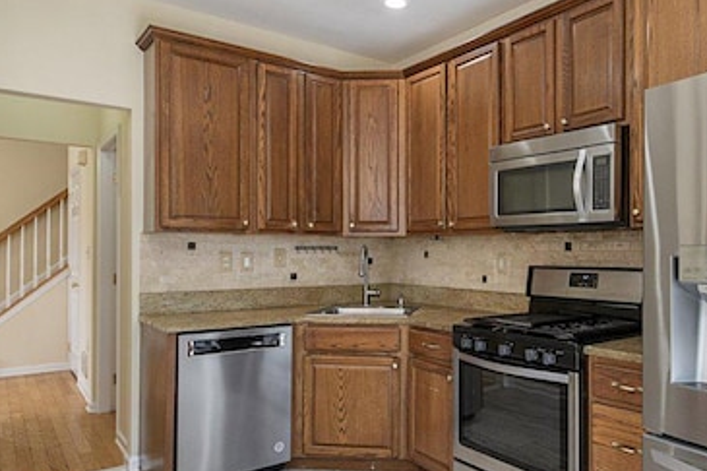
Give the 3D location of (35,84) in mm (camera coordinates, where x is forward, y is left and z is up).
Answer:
(3314, 1632, 789)

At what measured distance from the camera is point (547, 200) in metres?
2.69

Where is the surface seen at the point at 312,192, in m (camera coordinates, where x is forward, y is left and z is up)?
(3.79, 0.24, 0.27)

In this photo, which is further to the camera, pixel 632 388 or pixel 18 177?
pixel 18 177

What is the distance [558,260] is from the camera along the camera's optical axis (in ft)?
10.0

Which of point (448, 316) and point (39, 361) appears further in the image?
point (39, 361)

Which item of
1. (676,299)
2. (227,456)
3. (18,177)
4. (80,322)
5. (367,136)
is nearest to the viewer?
(676,299)

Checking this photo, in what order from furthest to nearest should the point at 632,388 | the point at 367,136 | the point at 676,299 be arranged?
1. the point at 367,136
2. the point at 632,388
3. the point at 676,299

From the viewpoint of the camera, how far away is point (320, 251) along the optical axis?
166 inches

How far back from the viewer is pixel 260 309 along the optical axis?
12.9 ft

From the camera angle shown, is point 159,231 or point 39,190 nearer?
point 159,231

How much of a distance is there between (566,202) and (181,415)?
87.7 inches

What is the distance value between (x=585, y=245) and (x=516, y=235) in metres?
0.52

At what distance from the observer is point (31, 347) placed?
257 inches

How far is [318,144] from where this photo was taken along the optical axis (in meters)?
3.82

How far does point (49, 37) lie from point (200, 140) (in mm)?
896

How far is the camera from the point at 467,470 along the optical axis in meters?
2.70

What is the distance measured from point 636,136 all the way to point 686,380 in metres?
1.15

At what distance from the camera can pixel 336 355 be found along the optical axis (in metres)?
3.36

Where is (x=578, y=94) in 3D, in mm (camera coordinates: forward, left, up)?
(2602, -1082, 679)

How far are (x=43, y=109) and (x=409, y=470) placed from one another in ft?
12.1

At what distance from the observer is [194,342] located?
10.1 ft

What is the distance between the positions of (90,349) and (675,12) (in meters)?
4.87
